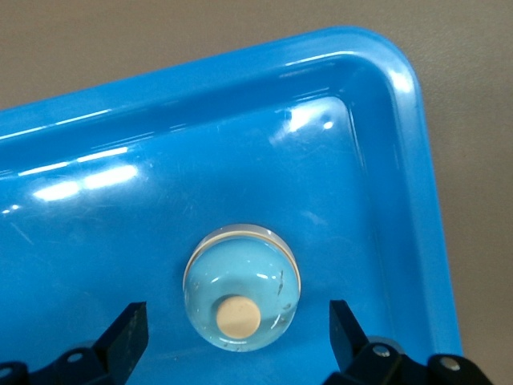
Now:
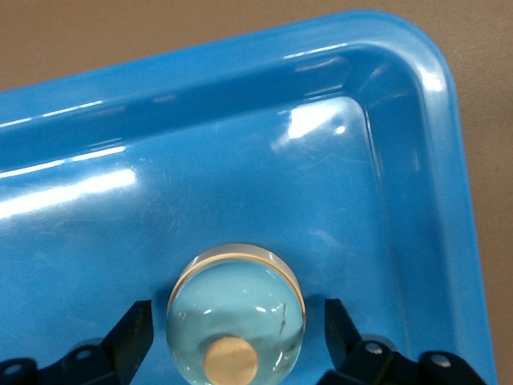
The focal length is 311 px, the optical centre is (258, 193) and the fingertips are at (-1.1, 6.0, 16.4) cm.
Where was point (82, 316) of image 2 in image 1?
[104, 291]
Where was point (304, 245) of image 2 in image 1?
[299, 225]
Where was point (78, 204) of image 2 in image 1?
[105, 192]
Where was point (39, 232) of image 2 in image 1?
[71, 216]
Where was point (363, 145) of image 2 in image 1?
[348, 138]
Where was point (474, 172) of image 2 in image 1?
[444, 159]
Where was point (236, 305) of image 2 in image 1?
[241, 273]
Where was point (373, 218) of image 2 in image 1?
[358, 201]
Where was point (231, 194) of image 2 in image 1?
[235, 181]
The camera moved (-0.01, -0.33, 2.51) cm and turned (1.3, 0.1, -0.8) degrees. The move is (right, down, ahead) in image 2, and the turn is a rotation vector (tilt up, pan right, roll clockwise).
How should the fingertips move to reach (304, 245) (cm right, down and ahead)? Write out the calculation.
Same point in image 1: (299, 225)
Lens distortion: small, but the parallax is too slight for a reliable depth
Depth ≈ 15.1 cm
Right of the camera = (x - centre x) * depth / focal length = (304 - 258) * 15.1 / 311 = 2.2 cm
Down from the camera = (y - centre y) * depth / focal length = (245 - 193) * 15.1 / 311 = 2.5 cm
From the fingertips = (right, down, depth) - fingertips = (2.2, 2.5, 15.1) - (-1.1, 6.0, 16.4) = (3.3, -3.5, -1.3) cm
Would the fingertips close on that exact spot? no
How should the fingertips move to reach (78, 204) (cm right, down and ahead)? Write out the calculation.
Same point in image 1: (105, 192)
Lens distortion: small
With the camera's turn undone = (105, 192) rotated by (-1.3, -0.1, 0.8) degrees = (104, 197)
Disparity in x = 104 - 78 = 26 px
Pixels from centre = 104 - 258 = -154 px
Depth = (focal length * move right - pixels from centre * move ahead) / disparity = (311 * (-0.01) - (-154) * 2.51) / 26 = (-3.11 - (-386.54)) / 26 = 383.43 / 26 = 14.7 cm
Right of the camera = (x - centre x) * depth / focal length = (78 - 258) * 14.7 / 311 = -8.5 cm
Down from the camera = (y - centre y) * depth / focal length = (204 - 193) * 14.7 / 311 = 0.5 cm
From the fingertips = (right, down, depth) - fingertips = (-8.5, 0.5, 14.7) - (-1.1, 6.0, 16.4) = (-7.4, -5.5, -1.7) cm
Would the fingertips close on that exact spot? no
